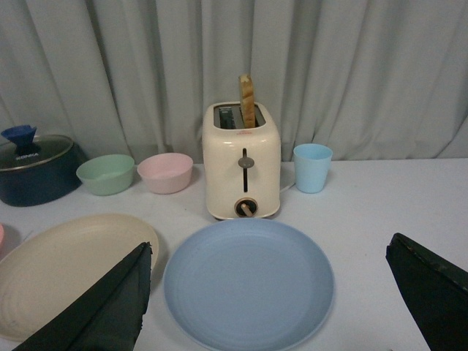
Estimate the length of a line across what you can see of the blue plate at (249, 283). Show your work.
Actual span ≈ 21.7 cm
Edges: (164, 284), (333, 284)
Span in pixels = 333 - 164 = 169 px
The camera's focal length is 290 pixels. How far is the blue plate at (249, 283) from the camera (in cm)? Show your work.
Distance from the camera = focal length × actual span / span in pixels = 290 × 21.7 / 169 = 37.2 cm
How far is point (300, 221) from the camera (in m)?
0.52
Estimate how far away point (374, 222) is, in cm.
50.8
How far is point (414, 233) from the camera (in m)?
0.48
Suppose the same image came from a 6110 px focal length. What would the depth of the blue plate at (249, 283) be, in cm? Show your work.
Distance from the camera = focal length × actual span / span in pixels = 6110 × 21.7 / 169 = 784.5 cm
